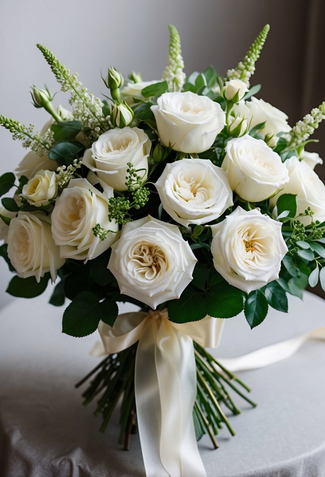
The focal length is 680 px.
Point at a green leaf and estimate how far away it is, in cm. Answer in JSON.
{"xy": [82, 315], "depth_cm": 72.1}
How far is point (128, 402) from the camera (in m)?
0.815
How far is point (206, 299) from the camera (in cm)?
70.2
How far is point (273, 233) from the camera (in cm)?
64.6
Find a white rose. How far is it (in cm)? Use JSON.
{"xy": [151, 261], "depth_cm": 64.8}
